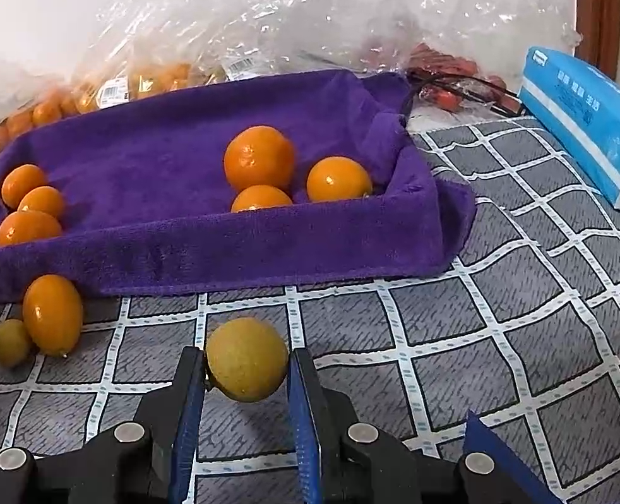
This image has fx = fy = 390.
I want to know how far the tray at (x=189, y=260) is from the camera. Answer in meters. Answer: 0.171
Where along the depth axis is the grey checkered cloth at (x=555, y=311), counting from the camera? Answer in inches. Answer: 5.8
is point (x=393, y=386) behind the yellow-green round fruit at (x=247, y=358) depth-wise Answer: Yes.
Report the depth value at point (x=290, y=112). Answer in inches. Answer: 12.4
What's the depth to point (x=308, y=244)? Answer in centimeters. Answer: 17.2
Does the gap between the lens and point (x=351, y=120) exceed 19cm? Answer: Yes.
